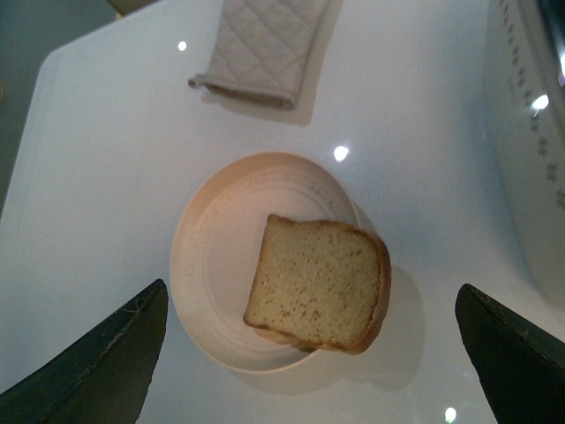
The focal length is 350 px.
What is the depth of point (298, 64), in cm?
40.7
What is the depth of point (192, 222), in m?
0.41
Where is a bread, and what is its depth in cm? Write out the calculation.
Position in the image: (320, 289)
Endpoints: (307, 346), (337, 221)
Apparent size = sqrt((337 - 307)**2 + (346 - 221)**2) = 129 px
Real size ~ 10.9 cm
Distance from the camera = focal length * real size / apparent size = 350 * 10.9 / 129 = 29.6 cm
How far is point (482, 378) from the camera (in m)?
0.09
